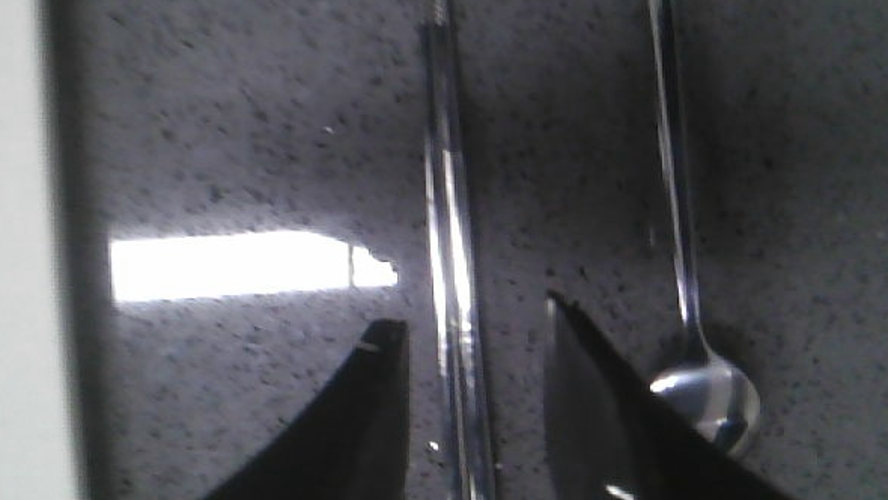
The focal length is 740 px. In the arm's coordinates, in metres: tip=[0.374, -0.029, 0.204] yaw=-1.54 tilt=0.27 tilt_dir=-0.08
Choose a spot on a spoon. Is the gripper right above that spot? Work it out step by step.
Spoon: at (703, 386)
Where the gripper would land: (472, 258)
Offset right in the image ≈ 0.065 m
Offset up in the image ≈ -0.039 m
Image right, in the arm's axes = (cos(yaw), sin(yaw)) = (cos(-1.54), sin(-1.54)) = (0.031, -1.000)
Image up, in the arm's axes = (-sin(yaw), cos(yaw)) = (1.000, 0.031)
Move = offset right × image right + offset up × image up = 0.065 × (0.031, -1.000) + (-0.039) × (1.000, 0.031) = (-0.037, -0.066) m
New position = tip + move = (0.374, -0.029) + (-0.037, -0.066) = (0.337, -0.095) m
Length of the move = √((-0.037)² + (-0.066)²) = 0.076 m
Lined up (within 0.02 m)? 0.076 ≥ 0.02, so no
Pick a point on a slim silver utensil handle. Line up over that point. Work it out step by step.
Slim silver utensil handle: at (468, 461)
Where the gripper would land: (472, 258)
Offset right in the image ≈ -0.003 m
Offset up in the image ≈ -0.059 m
Image right, in the arm's axes = (cos(yaw), sin(yaw)) = (cos(-1.54), sin(-1.54)) = (0.031, -1.000)
Image up, in the arm's axes = (-sin(yaw), cos(yaw)) = (1.000, 0.031)
Move = offset right × image right + offset up × image up = -0.003 × (0.031, -1.000) + (-0.059) × (1.000, 0.031) = (-0.059, 0.001) m
New position = tip + move = (0.374, -0.029) + (-0.059, 0.001) = (0.315, -0.028) m
Length of the move = √((-0.059)² + 0.001²) = 0.059 m
Lined up already (within 0.02 m)? 0.059 ≥ 0.02, so no
